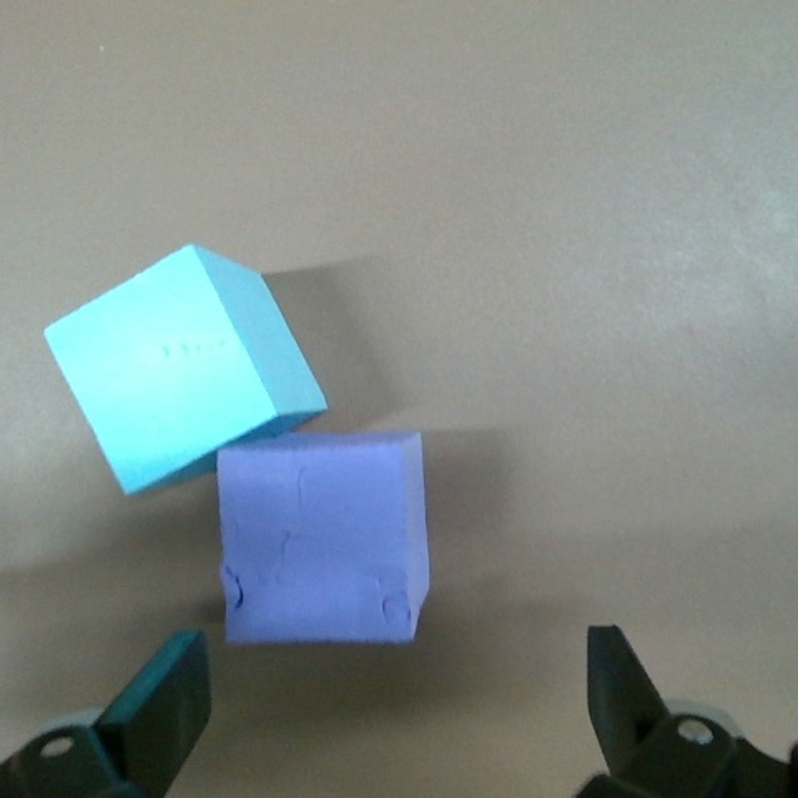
1. What's the forward offset of the purple block at (323, 511) from the fingertips along the tool axis? Tell me briefly.
About 3.7cm, forward only.
2. What's the forward offset of the light blue block at (182, 364) from the fingertips along the tool axis? Tell me briefly.
About 4.6cm, forward only.
3. Gripper-to-purple block at (323, 511) alignment offset, please. Tell me briefly.
About 2.6cm left and 2.2cm up.
4. In which lateral direction, left or right, does the light blue block at (182, 364) sit relative to the gripper? Tell me briefly.
Left, no doubt.
